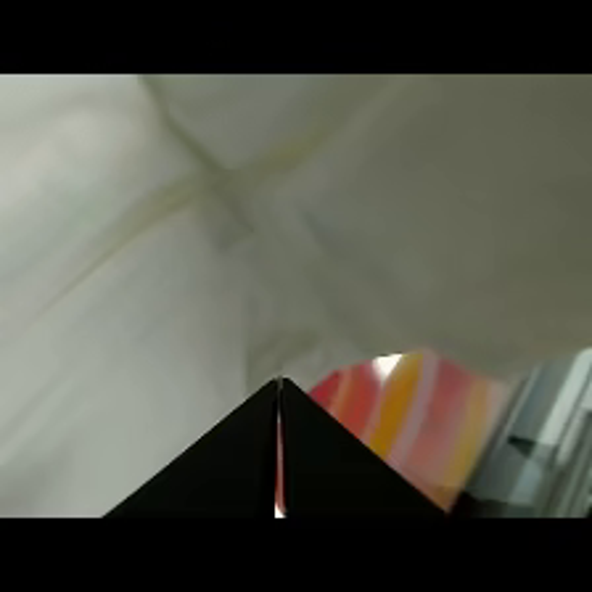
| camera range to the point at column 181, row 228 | 279 millimeters |
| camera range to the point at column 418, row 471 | 484 millimeters |
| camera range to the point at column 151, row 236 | 268 millimeters |
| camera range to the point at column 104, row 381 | 255 millimeters |
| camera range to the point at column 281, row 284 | 328 millimeters |
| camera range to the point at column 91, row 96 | 248 millimeters |
